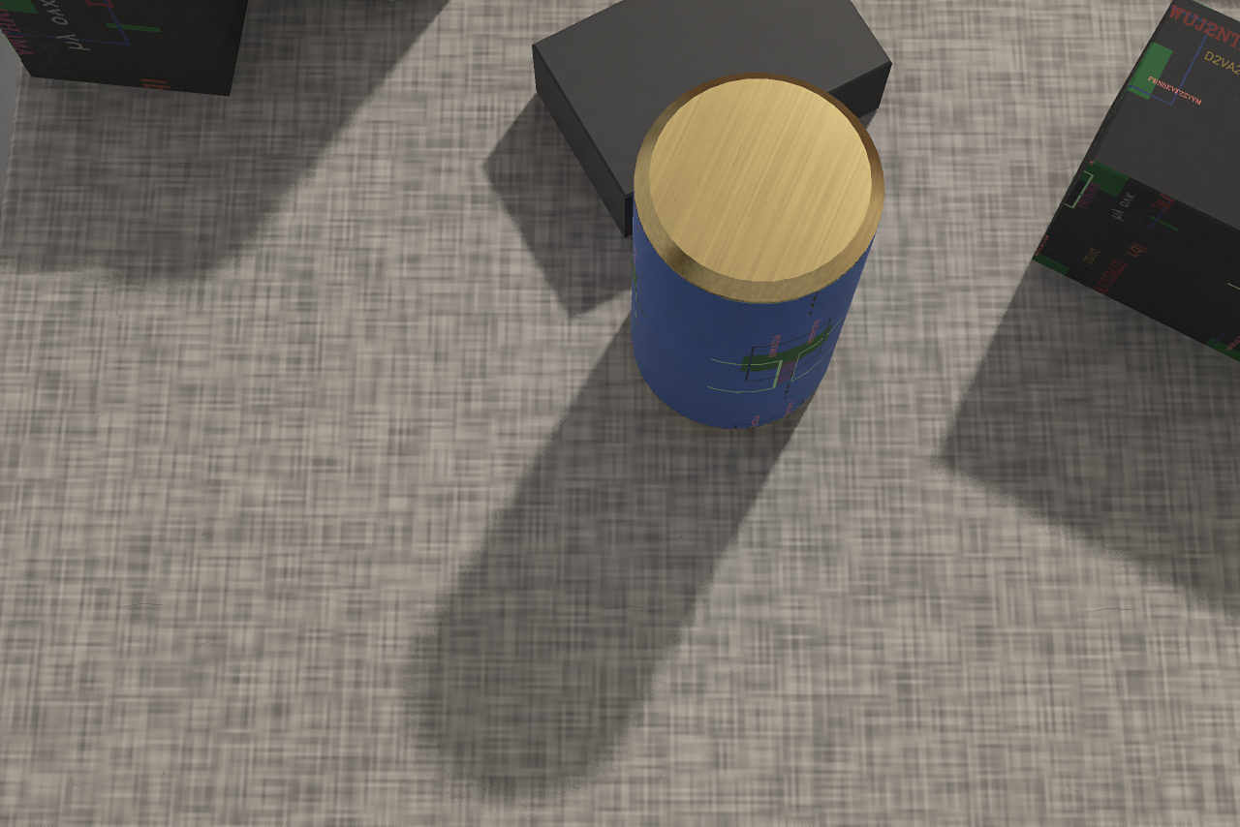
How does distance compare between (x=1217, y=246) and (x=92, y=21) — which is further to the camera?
(x=92, y=21)

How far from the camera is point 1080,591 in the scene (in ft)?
1.77

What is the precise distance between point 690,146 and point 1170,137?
5.99 inches

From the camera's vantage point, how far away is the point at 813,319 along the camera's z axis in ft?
1.53

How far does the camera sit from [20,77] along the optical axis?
59.4 centimetres

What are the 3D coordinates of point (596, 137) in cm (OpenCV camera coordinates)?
(-0.8, -8.8, 55.1)

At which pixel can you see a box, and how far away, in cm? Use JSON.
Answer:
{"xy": [680, 51], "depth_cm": 56.0}

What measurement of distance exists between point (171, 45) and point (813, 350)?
0.23 metres

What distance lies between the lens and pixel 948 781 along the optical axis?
52.3 centimetres

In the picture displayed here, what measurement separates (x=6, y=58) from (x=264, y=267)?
25.40 inches

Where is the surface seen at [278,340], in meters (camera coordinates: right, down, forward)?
(-0.112, -0.024, 0.565)

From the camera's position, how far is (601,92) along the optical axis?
0.56 m

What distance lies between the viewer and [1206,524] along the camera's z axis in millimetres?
547

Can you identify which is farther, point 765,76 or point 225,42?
point 225,42

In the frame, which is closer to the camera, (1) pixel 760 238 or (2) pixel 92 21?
(1) pixel 760 238

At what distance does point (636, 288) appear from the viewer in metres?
0.50

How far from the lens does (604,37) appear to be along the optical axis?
56.1 centimetres

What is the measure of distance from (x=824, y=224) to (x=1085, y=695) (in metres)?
0.18
